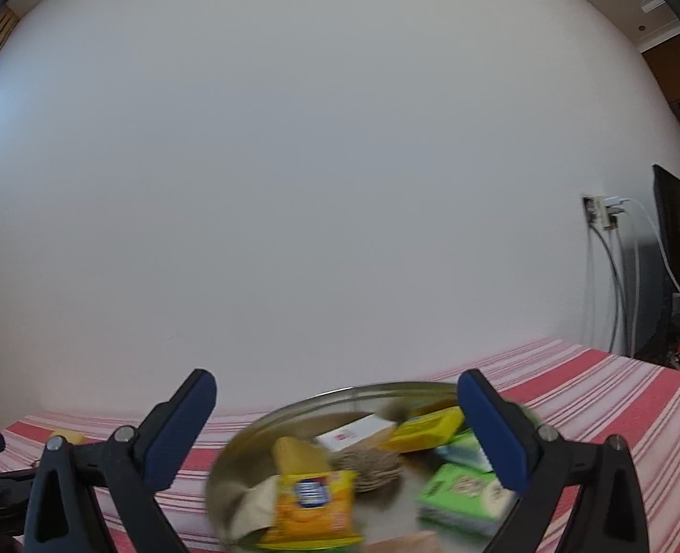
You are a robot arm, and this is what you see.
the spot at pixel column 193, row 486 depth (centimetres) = 23
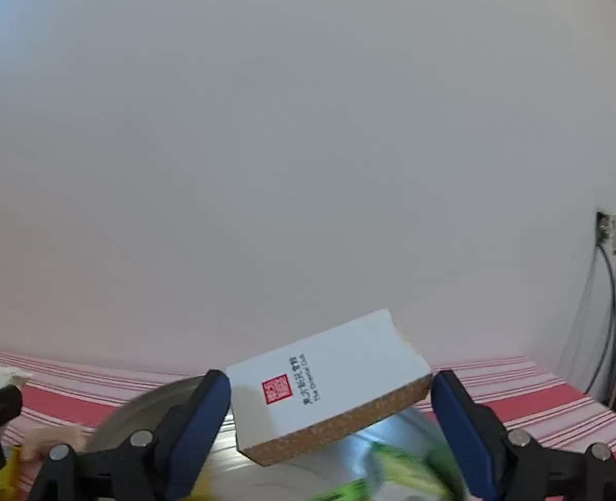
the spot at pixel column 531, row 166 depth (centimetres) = 43
